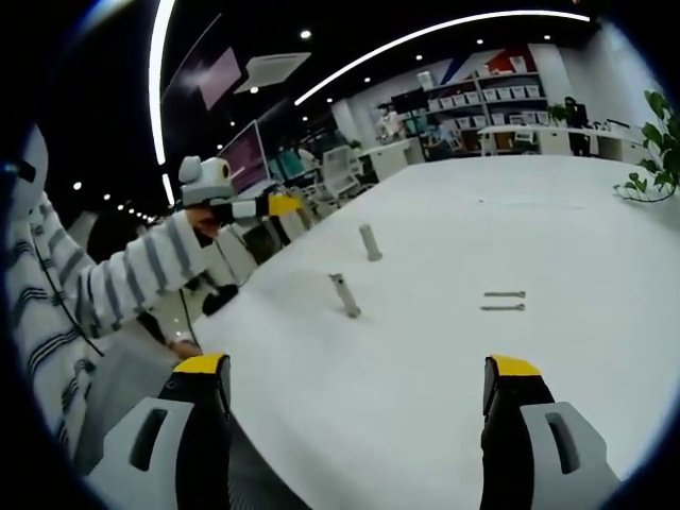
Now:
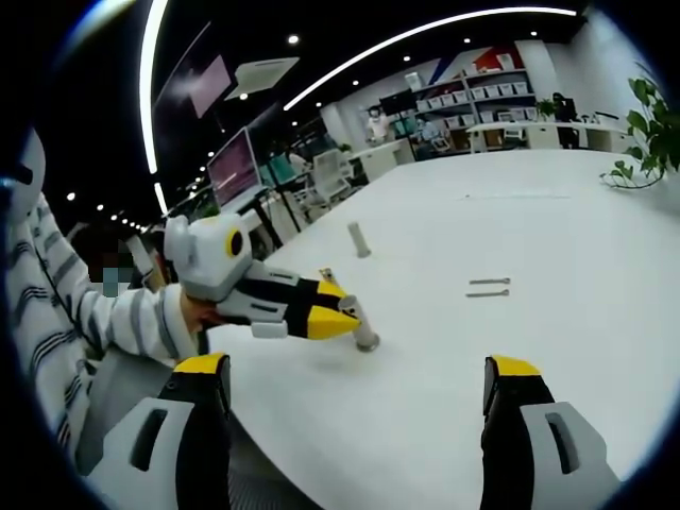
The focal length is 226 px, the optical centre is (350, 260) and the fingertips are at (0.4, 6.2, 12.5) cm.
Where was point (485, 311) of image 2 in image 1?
[501, 324]
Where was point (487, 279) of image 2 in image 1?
[502, 292]
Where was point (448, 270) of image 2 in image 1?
[462, 279]
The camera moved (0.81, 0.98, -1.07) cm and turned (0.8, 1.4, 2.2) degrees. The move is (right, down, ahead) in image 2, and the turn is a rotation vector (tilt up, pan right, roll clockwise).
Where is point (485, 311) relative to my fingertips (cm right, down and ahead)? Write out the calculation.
In image 1: (501, 324)
Lens distortion: too large to triangulate
Estimated depth ≈ 20.5 cm
Right of the camera ≈ 14.4 cm
Down from the camera ≈ 5.4 cm
From the fingertips = (right, down, depth) - fingertips = (14.4, 5.4, 20.5) - (0.4, 6.2, 12.5) = (14.0, -0.8, 8.0) cm
Between the fingers? no
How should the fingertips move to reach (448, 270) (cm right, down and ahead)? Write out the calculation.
In image 1: (462, 279)
Lens distortion: small
With the camera's turn undone = (462, 279) rotated by (-0.8, -1.4, -2.2) degrees = (456, 278)
Disparity in x = 456 - 448 = 8 px, too small to triangulate
Estimated depth ≈ 28.7 cm
Right of the camera ≈ 13.4 cm
Down from the camera ≈ 1.3 cm
From the fingertips = (right, down, depth) - fingertips = (13.4, 1.3, 28.7) - (0.4, 6.2, 12.5) = (13.0, -4.9, 16.2) cm
Between the fingers? no
